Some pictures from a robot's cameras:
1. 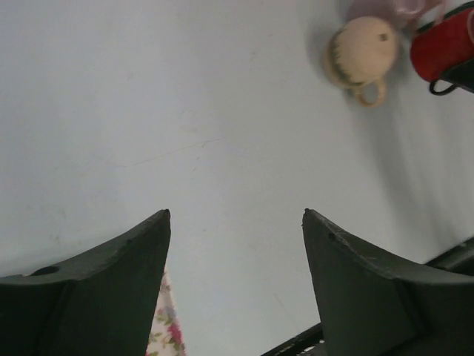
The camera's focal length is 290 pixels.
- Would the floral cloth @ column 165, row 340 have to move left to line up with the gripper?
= No
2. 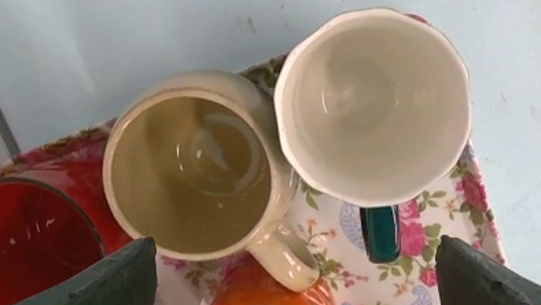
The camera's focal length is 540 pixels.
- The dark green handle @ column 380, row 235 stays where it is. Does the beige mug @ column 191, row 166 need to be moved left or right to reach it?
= right
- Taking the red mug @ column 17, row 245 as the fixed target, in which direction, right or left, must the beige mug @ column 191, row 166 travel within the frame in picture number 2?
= left
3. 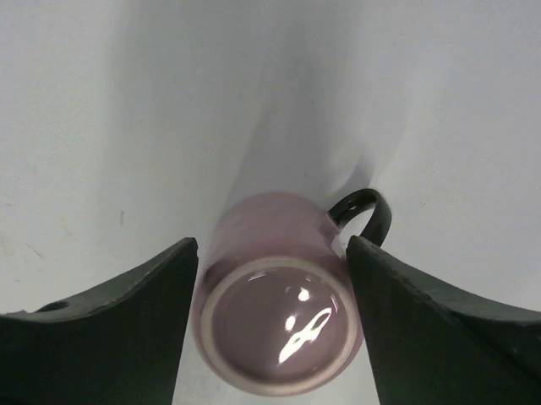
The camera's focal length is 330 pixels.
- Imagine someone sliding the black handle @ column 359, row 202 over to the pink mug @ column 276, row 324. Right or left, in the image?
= left
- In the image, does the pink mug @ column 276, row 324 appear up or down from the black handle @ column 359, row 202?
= down
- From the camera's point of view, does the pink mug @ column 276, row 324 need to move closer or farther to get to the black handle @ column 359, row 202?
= farther
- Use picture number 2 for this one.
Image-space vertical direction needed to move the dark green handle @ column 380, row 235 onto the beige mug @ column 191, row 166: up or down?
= up
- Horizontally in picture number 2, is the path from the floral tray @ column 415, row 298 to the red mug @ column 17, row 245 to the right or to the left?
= left
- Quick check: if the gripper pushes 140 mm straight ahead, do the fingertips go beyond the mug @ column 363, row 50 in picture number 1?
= No
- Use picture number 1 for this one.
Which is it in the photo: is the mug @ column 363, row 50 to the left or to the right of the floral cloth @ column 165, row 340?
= right
